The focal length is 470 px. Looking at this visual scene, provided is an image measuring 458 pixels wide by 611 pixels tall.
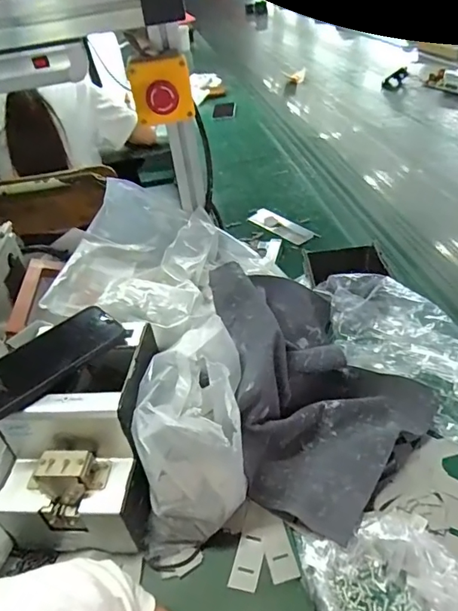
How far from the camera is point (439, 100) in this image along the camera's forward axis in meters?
1.634

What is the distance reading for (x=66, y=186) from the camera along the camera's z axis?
3.794 ft

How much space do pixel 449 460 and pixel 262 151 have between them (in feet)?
3.410

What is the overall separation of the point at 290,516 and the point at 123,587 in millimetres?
185

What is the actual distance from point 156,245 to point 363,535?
480mm

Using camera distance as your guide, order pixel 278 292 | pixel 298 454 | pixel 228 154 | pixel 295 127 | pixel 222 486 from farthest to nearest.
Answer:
1. pixel 295 127
2. pixel 228 154
3. pixel 278 292
4. pixel 298 454
5. pixel 222 486

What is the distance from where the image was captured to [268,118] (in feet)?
5.219

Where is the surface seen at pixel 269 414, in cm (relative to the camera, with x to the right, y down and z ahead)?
(4.3, 11.3, 48.6)

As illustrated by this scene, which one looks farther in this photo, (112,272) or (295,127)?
(295,127)

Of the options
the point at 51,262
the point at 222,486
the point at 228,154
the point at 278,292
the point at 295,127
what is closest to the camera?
the point at 222,486

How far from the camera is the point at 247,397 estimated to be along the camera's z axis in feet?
1.524

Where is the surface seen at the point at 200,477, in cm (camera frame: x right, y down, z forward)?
(-2.6, 15.7, 42.3)

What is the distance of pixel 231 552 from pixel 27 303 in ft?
1.225

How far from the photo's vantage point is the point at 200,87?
189.4 centimetres

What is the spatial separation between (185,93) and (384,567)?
0.548 m

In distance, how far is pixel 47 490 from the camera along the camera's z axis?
42.0cm

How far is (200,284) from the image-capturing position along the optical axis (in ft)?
2.056

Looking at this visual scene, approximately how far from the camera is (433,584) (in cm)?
38.2

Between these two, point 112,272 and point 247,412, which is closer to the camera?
point 247,412

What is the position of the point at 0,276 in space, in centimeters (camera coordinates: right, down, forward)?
(-28.0, -3.5, 56.8)

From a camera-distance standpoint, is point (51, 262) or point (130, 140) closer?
point (51, 262)

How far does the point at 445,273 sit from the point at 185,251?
0.442 meters

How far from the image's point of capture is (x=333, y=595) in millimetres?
400
